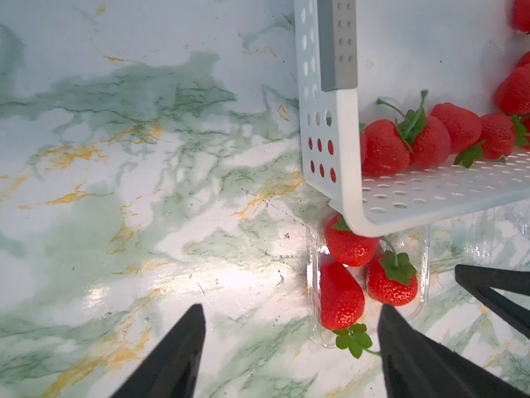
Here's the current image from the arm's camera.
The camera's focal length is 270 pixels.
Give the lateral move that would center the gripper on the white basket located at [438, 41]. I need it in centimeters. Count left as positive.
-13.1

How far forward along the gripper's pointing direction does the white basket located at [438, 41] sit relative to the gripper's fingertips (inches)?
7.5

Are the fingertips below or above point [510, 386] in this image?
Above

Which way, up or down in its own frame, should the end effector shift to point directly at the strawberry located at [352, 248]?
down

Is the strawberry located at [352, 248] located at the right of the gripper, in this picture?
Yes

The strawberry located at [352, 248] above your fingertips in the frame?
Yes

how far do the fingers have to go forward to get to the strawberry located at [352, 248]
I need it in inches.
3.5

